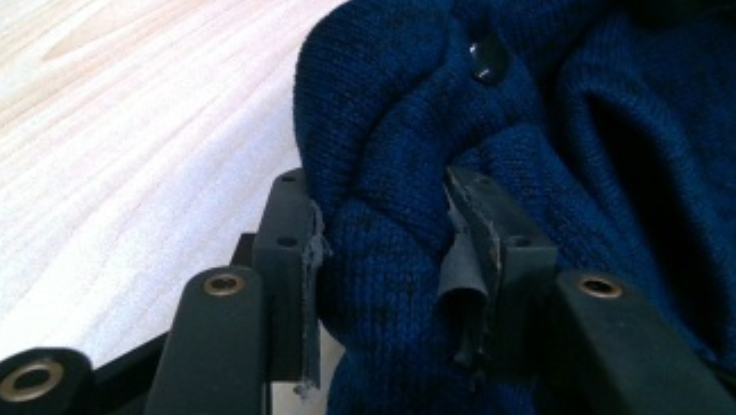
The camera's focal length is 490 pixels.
The camera is separated from the point at (575,23) by 112 mm.
Of the two, the point at (491,382) and the point at (682,3), the one nearest the camera is the point at (491,382).
Measured from the camera, the point at (723,236) is 114 mm away.
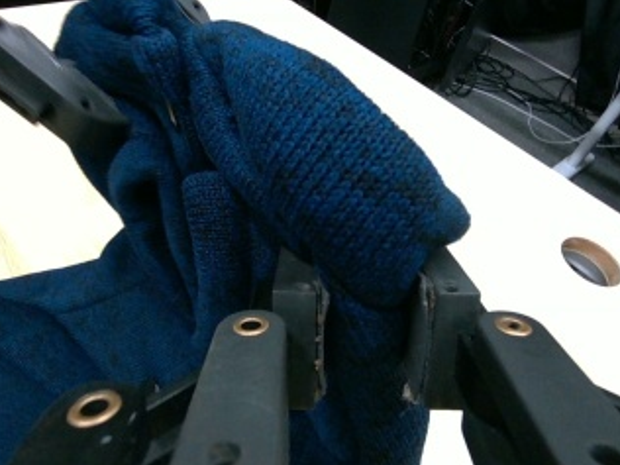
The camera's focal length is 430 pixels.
The camera is separated from the point at (379,395) by 92 mm.
Of the two, the point at (216,350) and the point at (148,295), the one nearest the camera is the point at (216,350).
Measured from the camera, the point at (77,181) is 302 mm away.
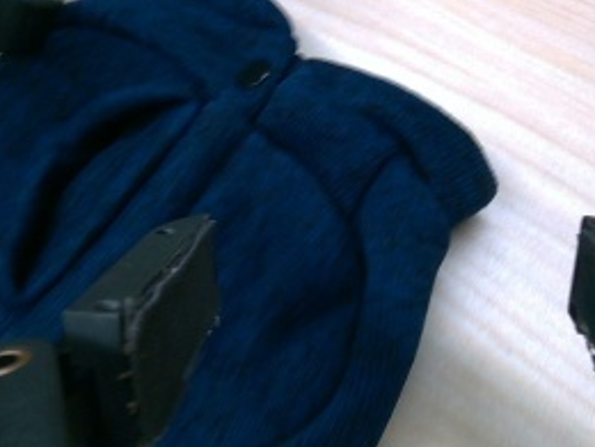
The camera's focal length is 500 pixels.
The camera is separated from the point at (527,434) by 135 mm.
Measured from the camera, the point at (433,400) is 143 mm away.
